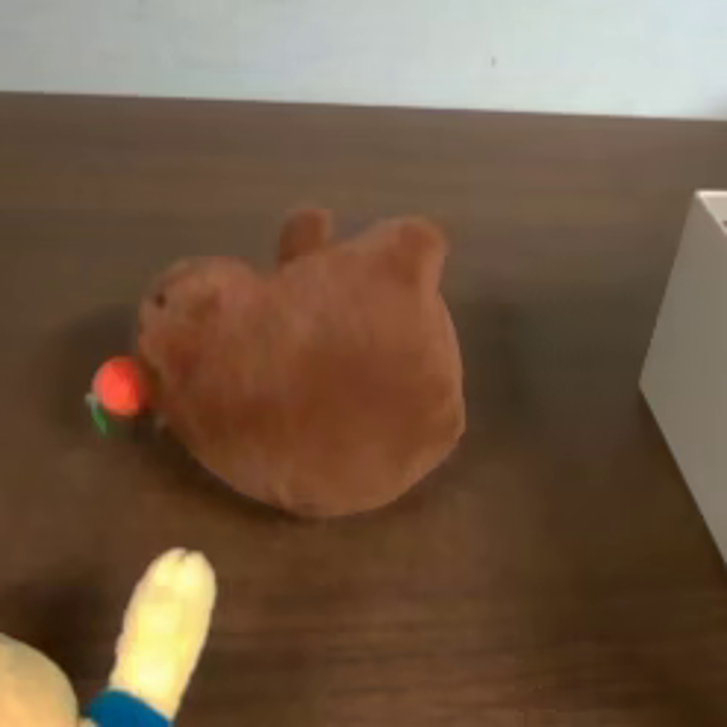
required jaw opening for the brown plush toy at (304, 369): 108 mm
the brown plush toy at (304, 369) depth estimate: 297 mm
